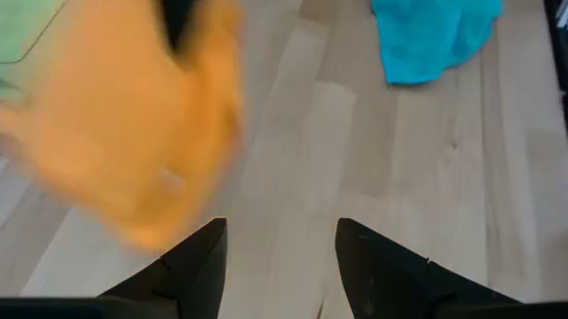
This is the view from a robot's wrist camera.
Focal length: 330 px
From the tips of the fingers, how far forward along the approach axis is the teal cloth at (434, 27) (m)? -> ~0.341m
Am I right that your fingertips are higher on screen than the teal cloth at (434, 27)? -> no
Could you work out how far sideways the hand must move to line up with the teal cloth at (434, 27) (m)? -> right: 0.212m
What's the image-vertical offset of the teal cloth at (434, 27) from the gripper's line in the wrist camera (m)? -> up: 0.098m
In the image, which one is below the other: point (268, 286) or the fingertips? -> point (268, 286)
